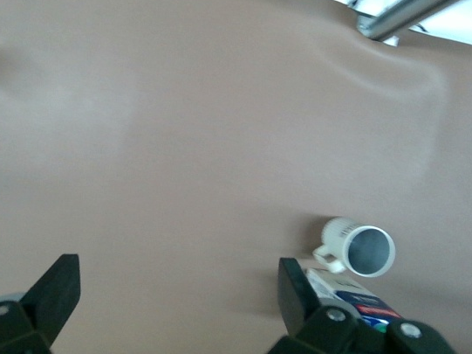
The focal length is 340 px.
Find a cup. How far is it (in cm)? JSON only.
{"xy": [358, 246], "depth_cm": 58.6}
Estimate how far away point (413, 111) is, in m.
0.66
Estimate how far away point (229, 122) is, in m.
0.64
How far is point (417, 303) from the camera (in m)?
0.65
